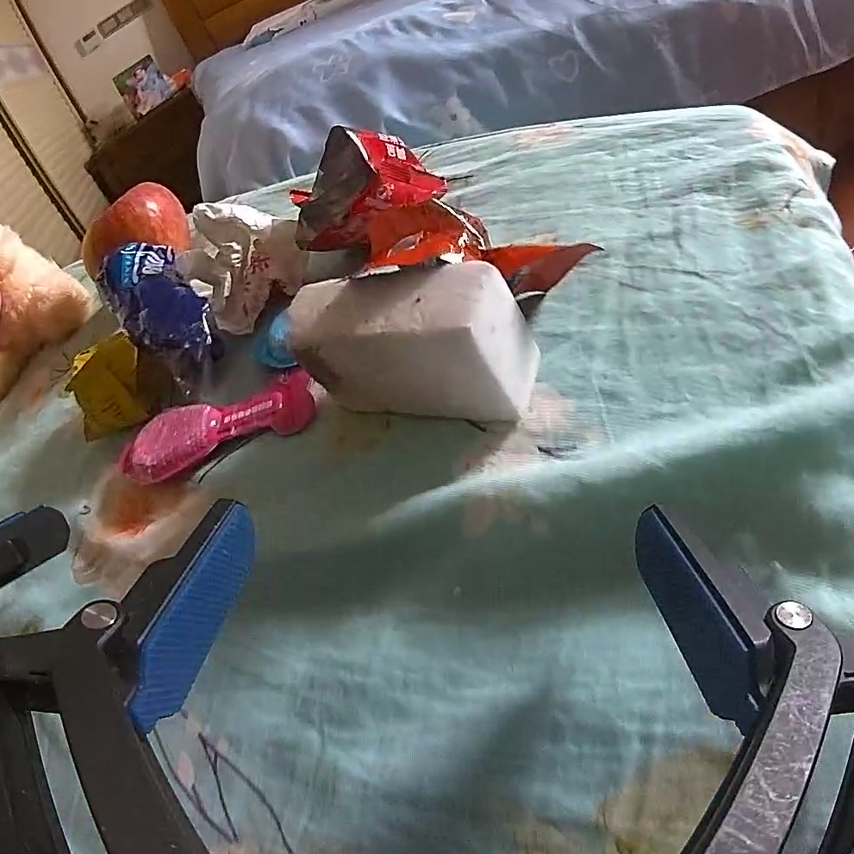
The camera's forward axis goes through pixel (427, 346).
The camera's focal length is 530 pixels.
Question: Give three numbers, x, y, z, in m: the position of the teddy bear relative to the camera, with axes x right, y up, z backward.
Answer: (-0.395, 0.054, -0.354)

